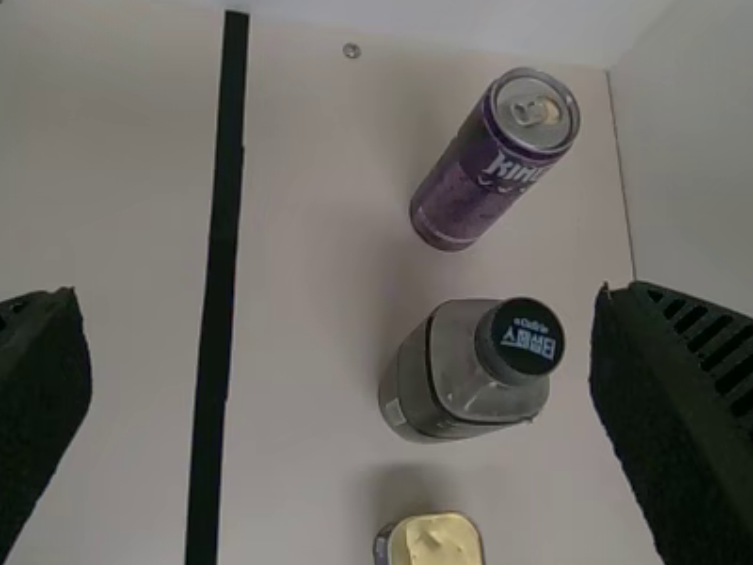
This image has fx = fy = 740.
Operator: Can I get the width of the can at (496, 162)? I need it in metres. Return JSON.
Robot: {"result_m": 0.054}
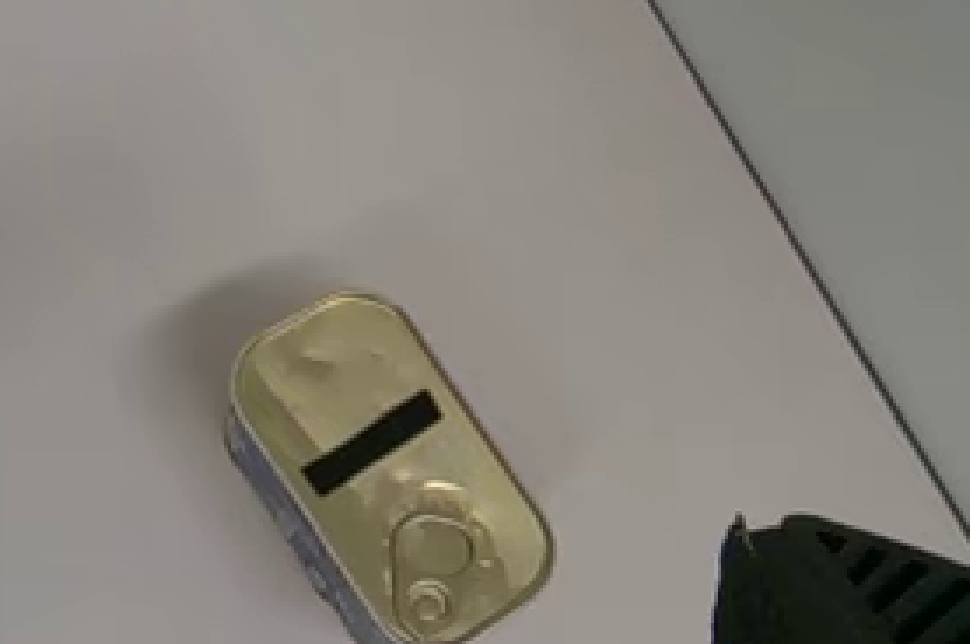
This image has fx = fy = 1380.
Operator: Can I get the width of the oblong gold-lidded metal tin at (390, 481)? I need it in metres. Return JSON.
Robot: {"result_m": 0.062}
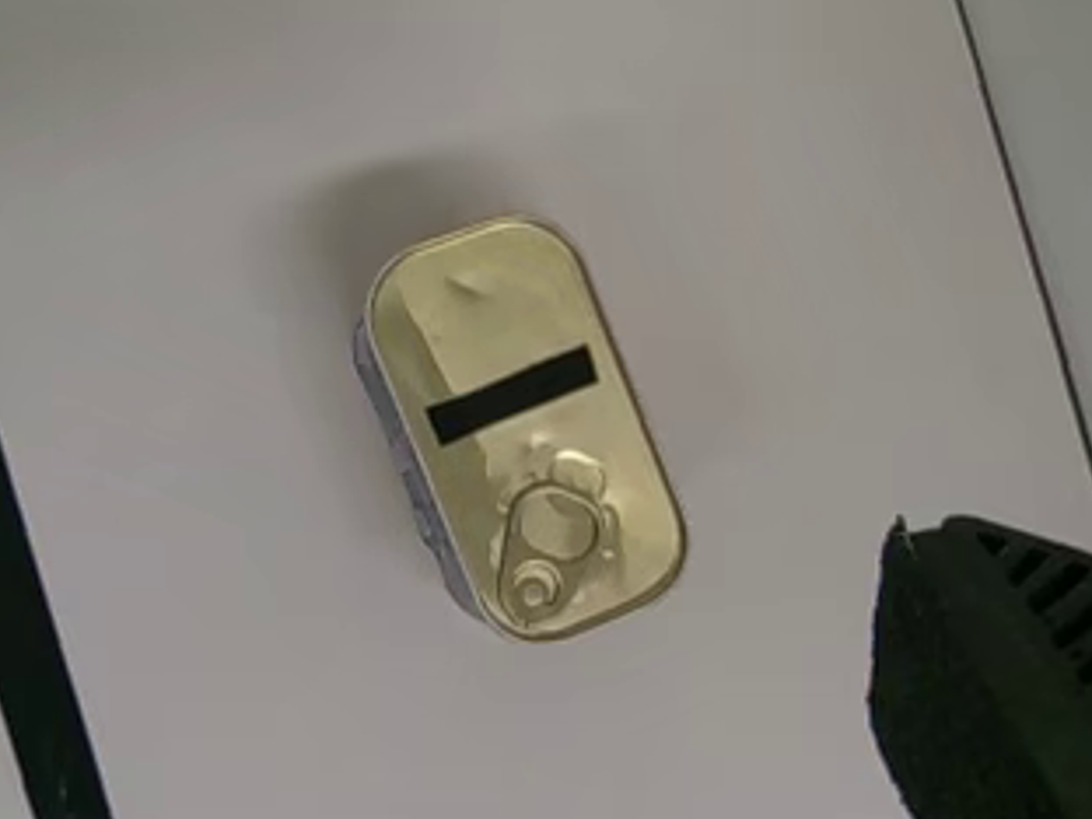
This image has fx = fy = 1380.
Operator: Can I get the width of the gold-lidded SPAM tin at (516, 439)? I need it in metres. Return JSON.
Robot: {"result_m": 0.060}
